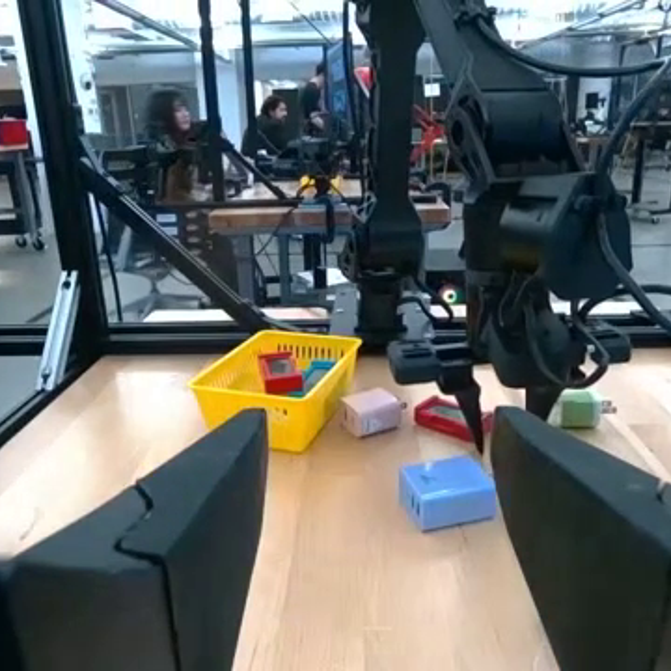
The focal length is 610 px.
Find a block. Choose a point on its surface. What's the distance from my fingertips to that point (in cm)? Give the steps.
Where the fingertips would meet: pixel (388, 434), depth ≈ 10.9 cm
Block: pixel (446, 487), depth ≈ 41.1 cm
Forward = object depth - fingertip depth = 41.1 - 10.9 = 30.2 cm
Right of the fingertips ≈ 6.9 cm
Down from the fingertips ≈ 8.7 cm
Distance = √(forward² + right² + down²) = √(30.2² + 6.9² + 8.7²) = 32.2 cm
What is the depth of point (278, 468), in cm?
49.2
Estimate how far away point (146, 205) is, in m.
2.045
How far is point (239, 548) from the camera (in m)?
0.085
